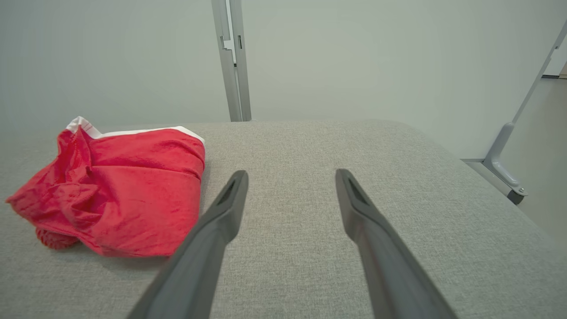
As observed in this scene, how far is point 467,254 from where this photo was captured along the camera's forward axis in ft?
0.655

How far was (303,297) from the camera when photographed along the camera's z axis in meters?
0.171

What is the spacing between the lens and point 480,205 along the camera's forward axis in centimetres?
25.5

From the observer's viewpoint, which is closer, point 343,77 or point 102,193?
point 102,193

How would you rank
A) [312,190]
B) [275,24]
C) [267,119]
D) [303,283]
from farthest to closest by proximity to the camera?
1. [267,119]
2. [275,24]
3. [312,190]
4. [303,283]

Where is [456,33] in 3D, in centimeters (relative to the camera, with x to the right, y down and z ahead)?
(51.3, -37.0, 62.7)

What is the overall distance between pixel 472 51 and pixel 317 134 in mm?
648

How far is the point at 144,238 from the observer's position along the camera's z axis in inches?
6.90

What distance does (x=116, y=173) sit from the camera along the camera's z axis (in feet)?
0.695

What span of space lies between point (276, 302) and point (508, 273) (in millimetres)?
206

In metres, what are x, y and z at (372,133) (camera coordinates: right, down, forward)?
(0.169, -0.046, 0.414)

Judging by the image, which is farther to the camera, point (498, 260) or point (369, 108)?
point (369, 108)

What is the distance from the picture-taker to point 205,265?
0.064 m

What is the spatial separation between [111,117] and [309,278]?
86.1 centimetres

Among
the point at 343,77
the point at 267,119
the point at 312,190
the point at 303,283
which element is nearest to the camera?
the point at 303,283

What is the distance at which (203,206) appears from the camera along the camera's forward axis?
0.243m

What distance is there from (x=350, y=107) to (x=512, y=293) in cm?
65.1

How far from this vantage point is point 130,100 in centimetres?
70.9

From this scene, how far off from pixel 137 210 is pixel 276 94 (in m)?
0.606

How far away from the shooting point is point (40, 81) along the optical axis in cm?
66.2

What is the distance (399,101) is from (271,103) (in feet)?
1.435

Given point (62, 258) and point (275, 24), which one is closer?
point (62, 258)

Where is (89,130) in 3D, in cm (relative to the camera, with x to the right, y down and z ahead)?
(-22.7, -3.2, 25.0)
